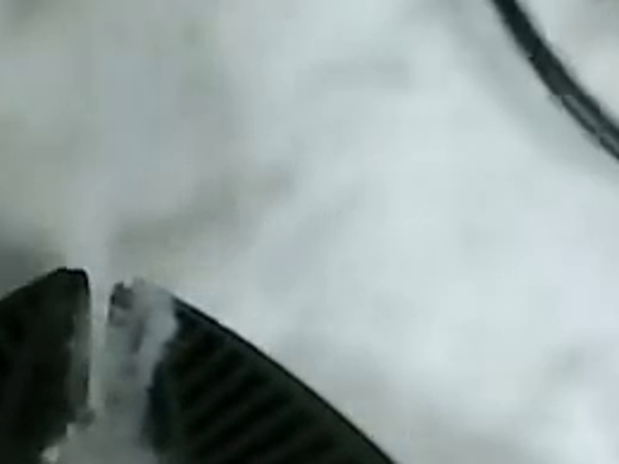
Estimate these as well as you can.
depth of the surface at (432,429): 14.2 cm
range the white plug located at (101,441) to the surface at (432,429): 4.5 cm
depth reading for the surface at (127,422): 11.8 cm
